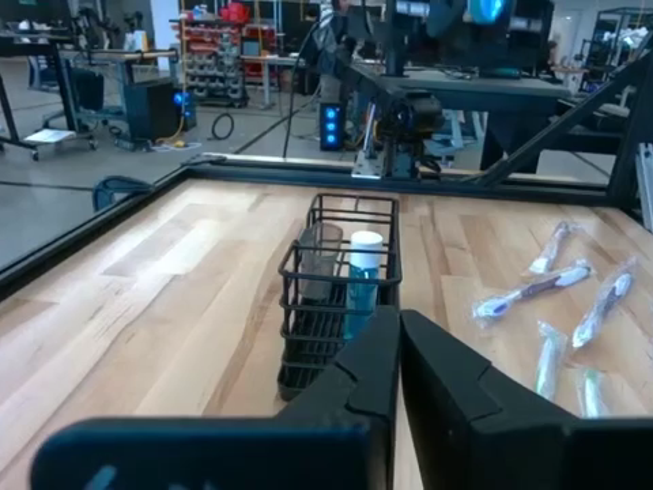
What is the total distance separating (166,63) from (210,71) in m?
0.392

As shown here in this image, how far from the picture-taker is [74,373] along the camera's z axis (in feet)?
1.080

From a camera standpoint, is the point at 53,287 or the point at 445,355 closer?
the point at 445,355

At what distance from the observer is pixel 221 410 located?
11.93 inches

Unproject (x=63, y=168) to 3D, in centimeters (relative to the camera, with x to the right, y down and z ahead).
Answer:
(-178.9, -52.4, 311.9)

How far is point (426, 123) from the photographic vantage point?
70.3 centimetres

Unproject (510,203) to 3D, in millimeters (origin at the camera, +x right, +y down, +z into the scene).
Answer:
(295, -66, 685)

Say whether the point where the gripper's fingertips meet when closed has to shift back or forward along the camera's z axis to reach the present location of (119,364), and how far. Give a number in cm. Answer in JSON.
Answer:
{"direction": "forward", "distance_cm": 23.1}

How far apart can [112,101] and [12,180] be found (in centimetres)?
119.1

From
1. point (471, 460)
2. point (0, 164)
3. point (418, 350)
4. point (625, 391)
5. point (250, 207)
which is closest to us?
point (471, 460)

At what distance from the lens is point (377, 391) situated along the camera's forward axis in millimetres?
65

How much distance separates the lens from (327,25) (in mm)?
786

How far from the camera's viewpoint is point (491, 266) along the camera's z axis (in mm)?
499

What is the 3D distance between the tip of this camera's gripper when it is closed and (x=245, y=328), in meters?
0.293

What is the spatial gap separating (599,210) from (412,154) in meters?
0.310

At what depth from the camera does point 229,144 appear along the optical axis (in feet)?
11.502

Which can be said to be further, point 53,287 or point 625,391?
point 53,287

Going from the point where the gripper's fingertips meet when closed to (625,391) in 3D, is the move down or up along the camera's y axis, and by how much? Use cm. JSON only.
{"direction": "down", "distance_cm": 9.1}

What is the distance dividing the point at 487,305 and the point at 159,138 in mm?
3655

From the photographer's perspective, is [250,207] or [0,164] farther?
[0,164]

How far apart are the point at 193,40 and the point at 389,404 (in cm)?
453.2

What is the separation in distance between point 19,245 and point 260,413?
89.81 inches

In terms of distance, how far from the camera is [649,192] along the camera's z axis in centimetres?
62.8

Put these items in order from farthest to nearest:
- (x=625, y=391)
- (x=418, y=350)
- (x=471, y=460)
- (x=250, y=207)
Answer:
1. (x=250, y=207)
2. (x=625, y=391)
3. (x=418, y=350)
4. (x=471, y=460)

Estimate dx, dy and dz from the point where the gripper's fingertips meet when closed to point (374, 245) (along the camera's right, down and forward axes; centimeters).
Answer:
(1.8, -2.0, 21.4)

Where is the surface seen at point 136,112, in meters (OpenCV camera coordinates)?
(-1.450, -1.019, 3.483)

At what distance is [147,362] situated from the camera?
1.123 ft
